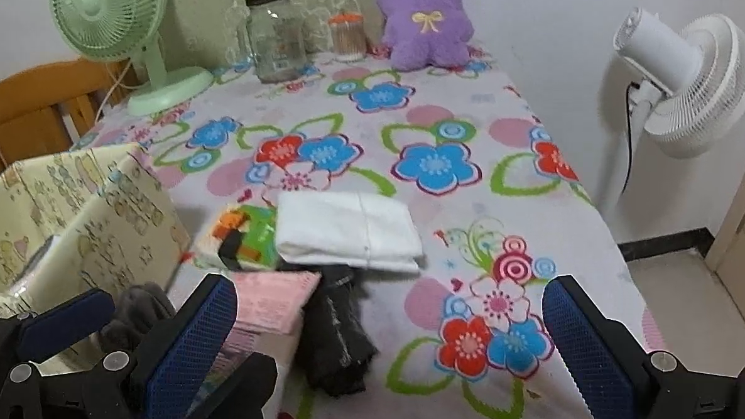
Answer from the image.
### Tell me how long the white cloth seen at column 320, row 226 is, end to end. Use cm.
8.7 centimetres

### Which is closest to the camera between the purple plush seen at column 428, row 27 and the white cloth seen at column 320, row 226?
The white cloth

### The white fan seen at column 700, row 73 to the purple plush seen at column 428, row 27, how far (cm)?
46.6 centimetres

